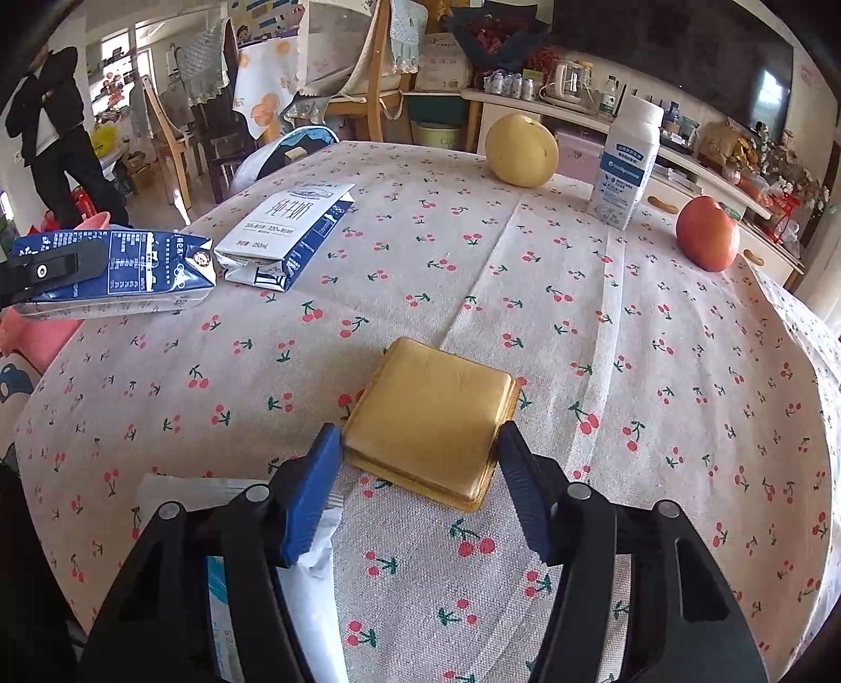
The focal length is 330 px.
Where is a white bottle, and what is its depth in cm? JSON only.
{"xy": [632, 145], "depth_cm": 19.8}
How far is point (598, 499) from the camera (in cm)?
6.8
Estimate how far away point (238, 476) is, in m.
0.11
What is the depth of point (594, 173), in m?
1.01
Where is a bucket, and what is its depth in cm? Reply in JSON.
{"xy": [439, 136], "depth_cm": 126.1}
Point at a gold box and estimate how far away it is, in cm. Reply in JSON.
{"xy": [421, 427], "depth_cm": 11.9}
